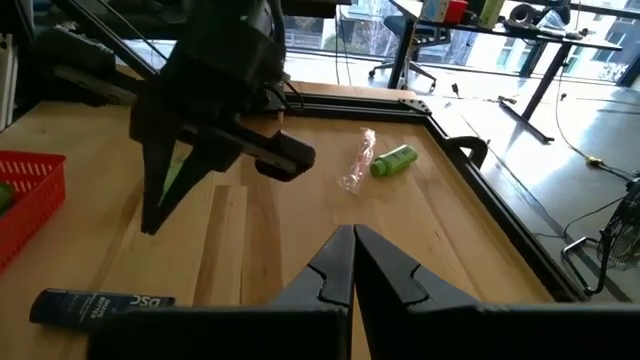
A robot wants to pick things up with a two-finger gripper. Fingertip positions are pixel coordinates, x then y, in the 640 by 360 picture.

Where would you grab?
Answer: [[381, 153], [414, 175]]

